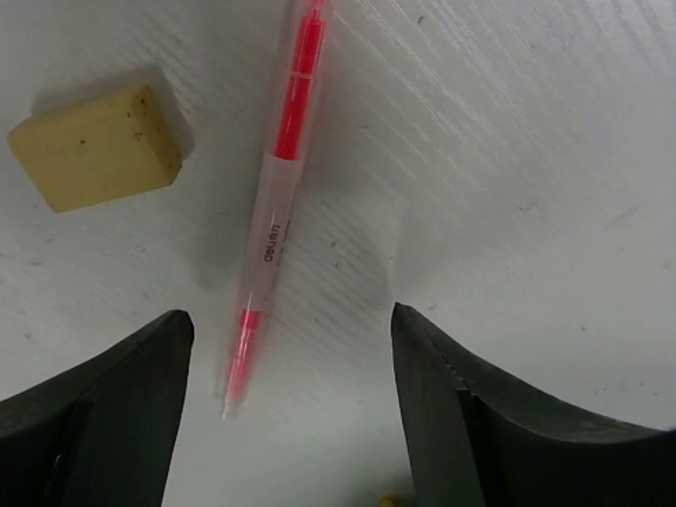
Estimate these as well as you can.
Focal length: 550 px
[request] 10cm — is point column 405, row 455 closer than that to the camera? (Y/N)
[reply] N
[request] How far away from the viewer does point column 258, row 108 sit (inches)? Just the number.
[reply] 5.0
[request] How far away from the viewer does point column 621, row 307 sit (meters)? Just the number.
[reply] 0.159
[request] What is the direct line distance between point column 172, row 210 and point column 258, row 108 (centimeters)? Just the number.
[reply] 3.8
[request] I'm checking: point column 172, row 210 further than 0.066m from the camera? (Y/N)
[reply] Y
